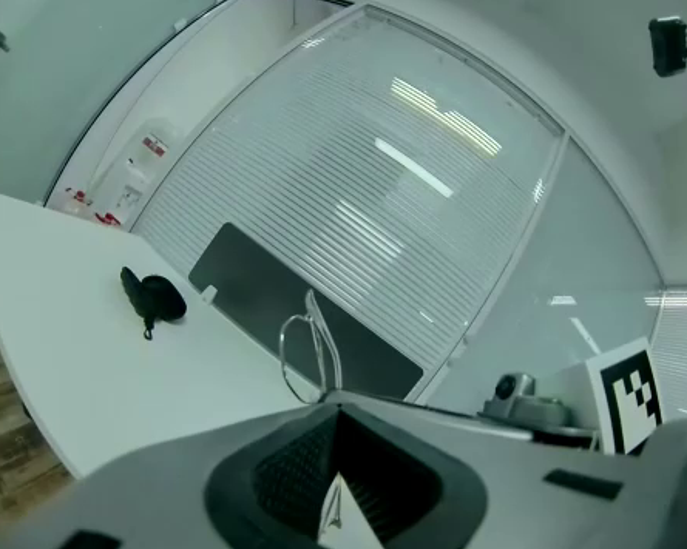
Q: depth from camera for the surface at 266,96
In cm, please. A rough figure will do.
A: Approx. 77 centimeters.
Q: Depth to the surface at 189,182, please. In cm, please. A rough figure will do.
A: Approx. 72 centimeters.
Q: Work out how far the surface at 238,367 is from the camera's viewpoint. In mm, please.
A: Approx. 467 millimeters.
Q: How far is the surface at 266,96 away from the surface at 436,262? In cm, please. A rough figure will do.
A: Approx. 88 centimeters.
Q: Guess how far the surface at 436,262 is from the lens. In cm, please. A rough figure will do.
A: Approx. 71 centimeters.
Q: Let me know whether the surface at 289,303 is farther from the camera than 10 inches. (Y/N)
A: Y.
